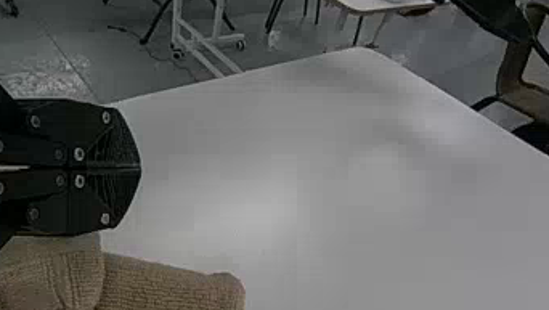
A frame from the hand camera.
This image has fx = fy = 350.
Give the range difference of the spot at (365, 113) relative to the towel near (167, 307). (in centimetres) 27.9 centimetres
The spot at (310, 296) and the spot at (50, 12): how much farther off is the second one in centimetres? 182.2 centimetres
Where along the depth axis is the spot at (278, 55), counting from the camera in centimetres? 236.9 centimetres
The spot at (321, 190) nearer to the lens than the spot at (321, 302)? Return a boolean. False
